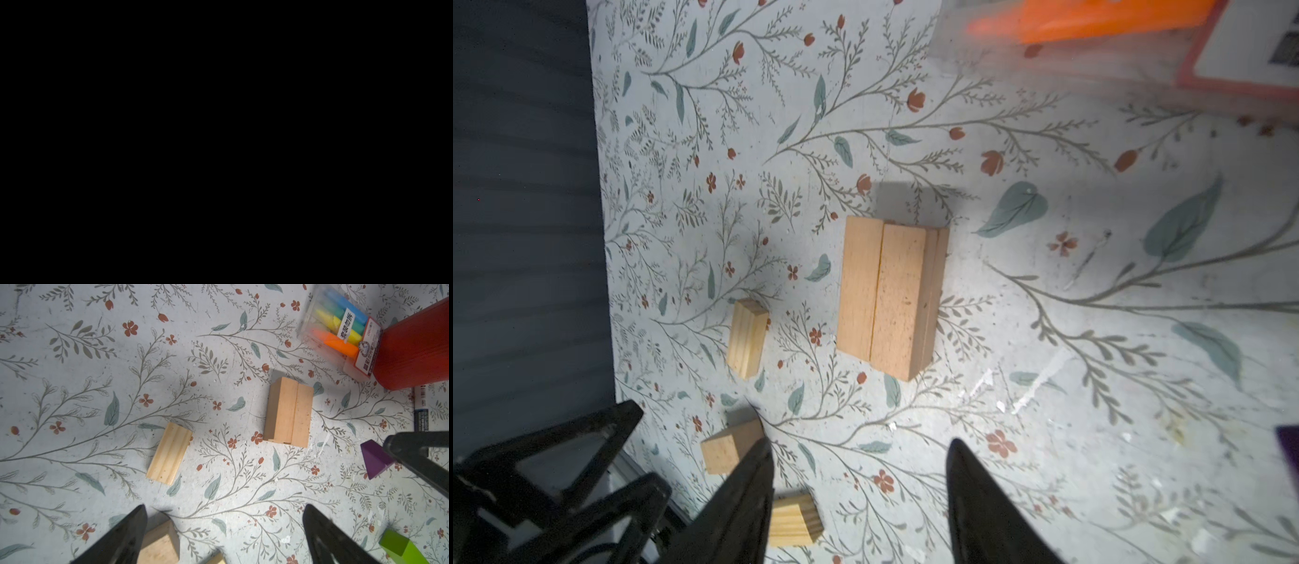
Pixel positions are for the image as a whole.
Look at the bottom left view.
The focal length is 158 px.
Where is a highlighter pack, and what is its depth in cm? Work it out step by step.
Pixel: (340, 330)
Edge pixels: (307, 307), (375, 357)
Size in the image = √((375 - 307)² + (357 - 307)²) = 84 px
Actual size ≈ 13.5 cm
Depth = focal length · actual size / size in the image = 158 · 13.5 / 84 = 25.4 cm
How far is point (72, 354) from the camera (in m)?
0.167
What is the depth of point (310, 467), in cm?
23.6
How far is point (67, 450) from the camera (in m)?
0.162
